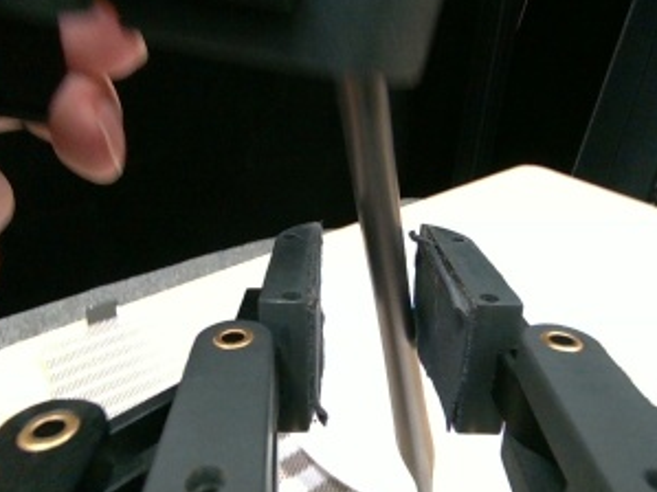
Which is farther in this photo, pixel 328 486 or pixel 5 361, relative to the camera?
pixel 5 361

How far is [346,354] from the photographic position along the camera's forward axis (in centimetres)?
30.9

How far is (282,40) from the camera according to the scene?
0.200 feet

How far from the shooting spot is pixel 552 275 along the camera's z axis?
0.389 meters

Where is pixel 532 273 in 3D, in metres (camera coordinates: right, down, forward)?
(0.169, 0.023, 0.394)

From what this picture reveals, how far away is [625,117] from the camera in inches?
51.40

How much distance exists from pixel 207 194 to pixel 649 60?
1166 millimetres

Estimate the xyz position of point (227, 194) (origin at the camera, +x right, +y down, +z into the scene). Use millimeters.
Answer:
(-243, -124, 1155)

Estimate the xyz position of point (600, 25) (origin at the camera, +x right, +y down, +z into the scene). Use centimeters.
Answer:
(66.2, -53.7, 115.3)

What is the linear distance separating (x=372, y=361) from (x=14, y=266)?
93.1 centimetres

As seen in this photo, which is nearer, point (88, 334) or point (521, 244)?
point (88, 334)

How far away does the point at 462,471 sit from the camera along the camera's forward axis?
0.770ft

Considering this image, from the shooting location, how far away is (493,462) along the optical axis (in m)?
0.239

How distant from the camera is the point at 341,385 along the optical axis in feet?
0.943

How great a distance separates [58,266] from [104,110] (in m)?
1.057

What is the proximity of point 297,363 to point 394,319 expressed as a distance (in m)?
0.024

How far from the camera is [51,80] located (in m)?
0.097

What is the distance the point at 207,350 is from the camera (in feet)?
0.223

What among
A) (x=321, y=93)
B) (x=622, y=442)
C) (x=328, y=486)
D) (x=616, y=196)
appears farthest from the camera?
(x=321, y=93)

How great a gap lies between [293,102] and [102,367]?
37.04 inches

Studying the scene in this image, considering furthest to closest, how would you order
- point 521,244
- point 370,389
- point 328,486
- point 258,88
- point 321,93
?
point 321,93, point 258,88, point 521,244, point 370,389, point 328,486

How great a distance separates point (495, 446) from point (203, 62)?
3.148 feet
